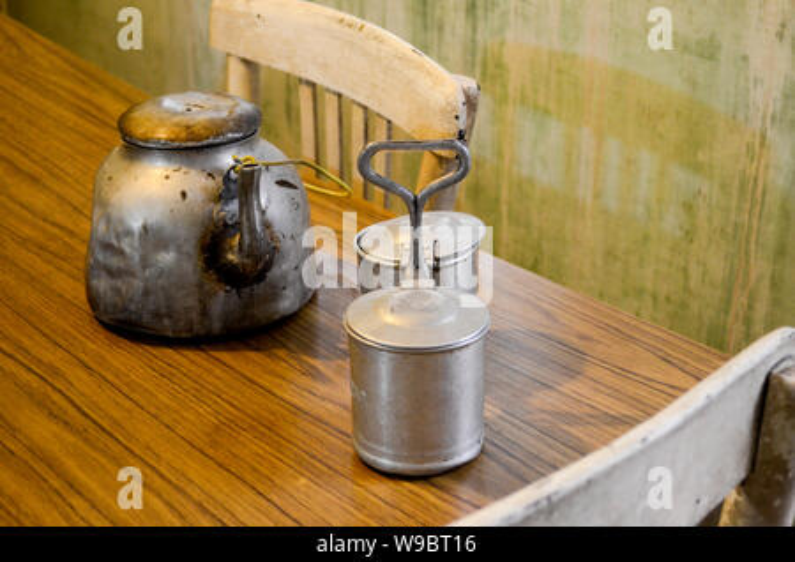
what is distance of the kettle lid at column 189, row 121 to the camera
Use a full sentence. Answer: The kettle lid at column 189, row 121 sits 47.9 inches from the camera.
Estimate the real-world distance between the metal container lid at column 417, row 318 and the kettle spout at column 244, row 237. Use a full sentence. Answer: The distance of the metal container lid at column 417, row 318 from the kettle spout at column 244, row 237 is about 8.1 inches.
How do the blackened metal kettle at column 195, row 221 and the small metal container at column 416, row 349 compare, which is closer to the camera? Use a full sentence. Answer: The blackened metal kettle at column 195, row 221 and the small metal container at column 416, row 349 differ in depth, and the closer of them is the small metal container.
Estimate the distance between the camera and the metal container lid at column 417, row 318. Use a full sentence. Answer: Seen from the camera, the metal container lid at column 417, row 318 lies at a depth of 41.5 inches.
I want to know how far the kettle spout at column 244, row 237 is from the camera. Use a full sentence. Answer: From where the picture was taken, the kettle spout at column 244, row 237 is about 47.2 inches away.
